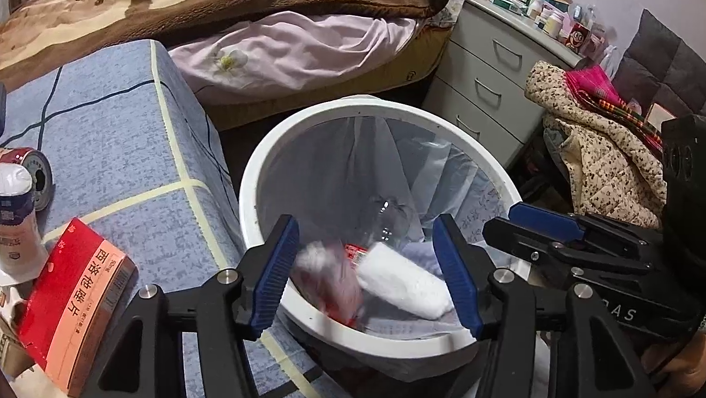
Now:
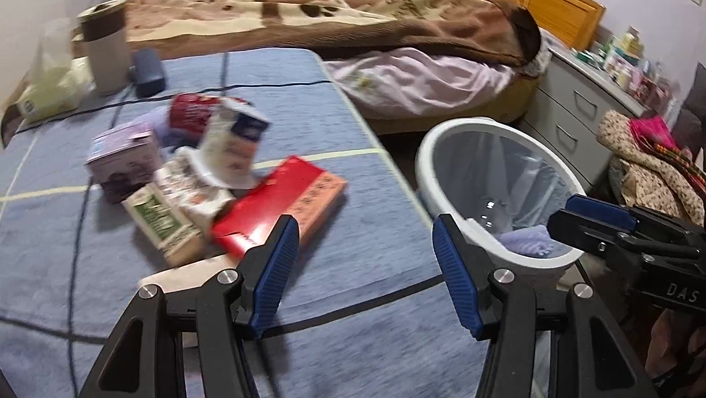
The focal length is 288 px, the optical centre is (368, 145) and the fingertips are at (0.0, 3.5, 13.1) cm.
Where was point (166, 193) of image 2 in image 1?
out of view
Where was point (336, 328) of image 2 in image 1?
out of view
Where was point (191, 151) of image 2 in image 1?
out of view
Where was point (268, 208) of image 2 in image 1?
[47, 311]
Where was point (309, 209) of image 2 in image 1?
[83, 308]
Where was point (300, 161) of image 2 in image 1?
[79, 227]
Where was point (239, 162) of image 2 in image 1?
[14, 250]
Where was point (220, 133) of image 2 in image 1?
out of view
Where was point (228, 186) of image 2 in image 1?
[14, 282]
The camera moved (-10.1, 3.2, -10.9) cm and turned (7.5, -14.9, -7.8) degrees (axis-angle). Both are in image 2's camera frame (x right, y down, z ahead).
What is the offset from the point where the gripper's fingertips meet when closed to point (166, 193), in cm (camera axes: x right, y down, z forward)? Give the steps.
In image 1: out of view, so can't triangulate
Depth: about 18.5 cm
Right of the camera: about -15.9 cm
Down from the camera: about 3.8 cm
From the fingertips = (right, down, depth) - fingertips = (-15.9, 3.8, 18.5) - (0.0, 3.5, 13.1) = (-15.9, 0.3, 5.4) cm
Is that point where the fingertips would close? no
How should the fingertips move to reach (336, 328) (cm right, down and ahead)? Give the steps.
In image 1: out of view, so can't triangulate
Depth: about 16.1 cm
Right of the camera: about -2.1 cm
Down from the camera: about 12.0 cm
From the fingertips = (right, down, depth) - fingertips = (-2.1, 12.0, 16.1) - (0.0, 3.5, 13.1) = (-2.1, 8.5, 3.0) cm
Is that point where the fingertips would close? no
